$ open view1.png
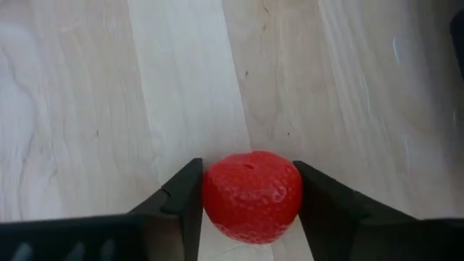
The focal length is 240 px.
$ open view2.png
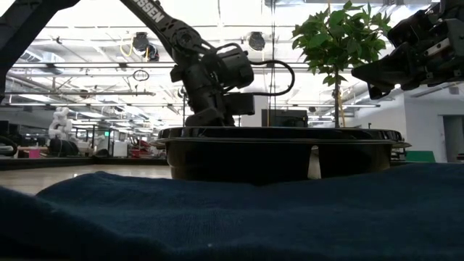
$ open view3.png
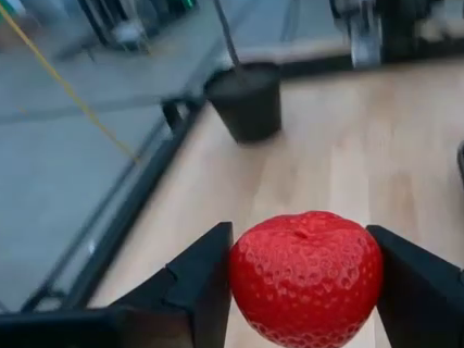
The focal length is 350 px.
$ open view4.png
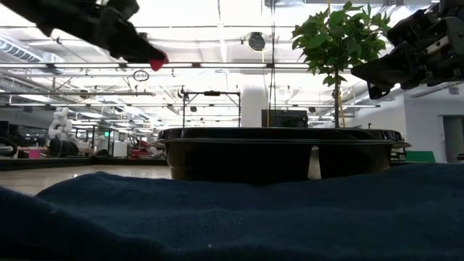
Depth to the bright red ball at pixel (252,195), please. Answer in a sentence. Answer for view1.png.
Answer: The bright red ball at pixel (252,195) lies at roughly 75 mm from the camera.
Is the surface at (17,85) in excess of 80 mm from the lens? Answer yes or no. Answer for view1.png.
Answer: Yes
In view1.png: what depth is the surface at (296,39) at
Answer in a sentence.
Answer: The camera sees the surface at (296,39) at a depth of 111 mm.
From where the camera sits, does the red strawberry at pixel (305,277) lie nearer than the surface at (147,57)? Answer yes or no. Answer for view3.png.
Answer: Yes
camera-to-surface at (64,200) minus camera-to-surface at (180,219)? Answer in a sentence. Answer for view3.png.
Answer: From the camera, the surface at (64,200) is more distant than the surface at (180,219) by 1788 mm.
